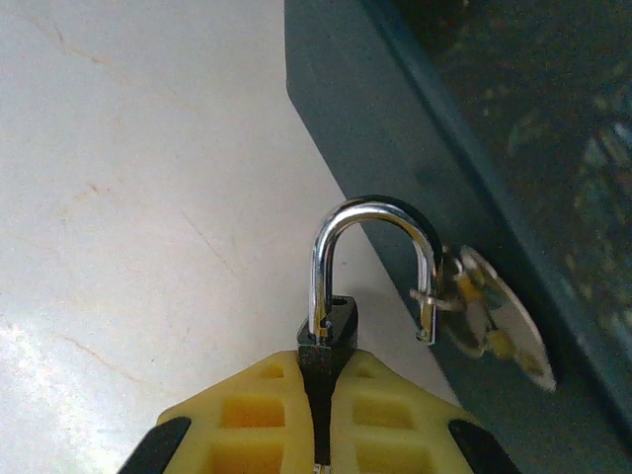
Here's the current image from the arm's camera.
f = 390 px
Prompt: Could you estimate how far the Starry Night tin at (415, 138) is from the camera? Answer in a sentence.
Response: As far as I can tell, the Starry Night tin at (415, 138) is 0.067 metres from the camera.

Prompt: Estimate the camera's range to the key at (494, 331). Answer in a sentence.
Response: From the lens, the key at (494, 331) is about 0.072 metres away.

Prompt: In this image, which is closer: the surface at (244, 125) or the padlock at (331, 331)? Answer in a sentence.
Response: In the depth comparison of the surface at (244, 125) and the padlock at (331, 331), the closer one is the padlock at (331, 331).

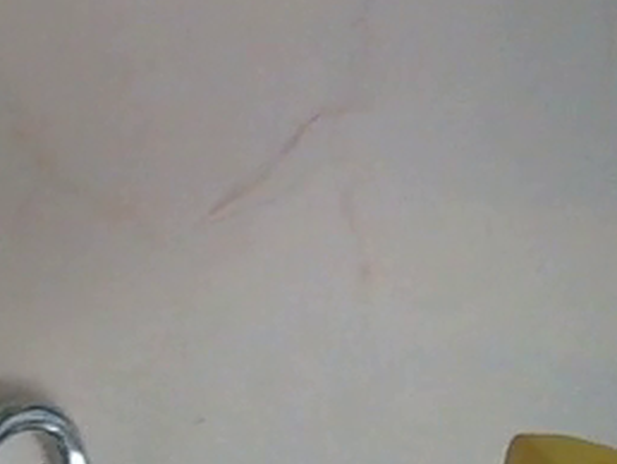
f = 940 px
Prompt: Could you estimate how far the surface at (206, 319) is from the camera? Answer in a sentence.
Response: As far as I can tell, the surface at (206, 319) is 0.169 metres from the camera.

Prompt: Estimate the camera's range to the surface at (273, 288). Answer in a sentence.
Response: From the lens, the surface at (273, 288) is about 0.182 metres away.

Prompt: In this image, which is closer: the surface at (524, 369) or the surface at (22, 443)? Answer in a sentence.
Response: In the depth comparison of the surface at (524, 369) and the surface at (22, 443), the closer one is the surface at (22, 443).

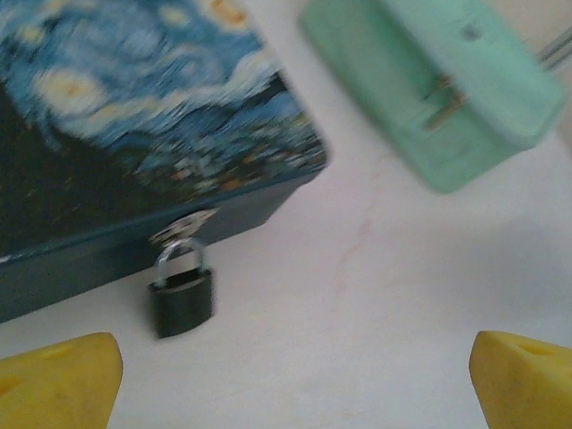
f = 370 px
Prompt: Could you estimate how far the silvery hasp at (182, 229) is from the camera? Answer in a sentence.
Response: As far as I can tell, the silvery hasp at (182, 229) is 0.161 metres from the camera.

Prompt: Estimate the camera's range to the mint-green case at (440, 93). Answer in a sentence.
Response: From the lens, the mint-green case at (440, 93) is about 0.310 metres away.

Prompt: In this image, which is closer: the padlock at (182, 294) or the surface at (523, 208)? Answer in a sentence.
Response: In the depth comparison of the padlock at (182, 294) and the surface at (523, 208), the closer one is the padlock at (182, 294).

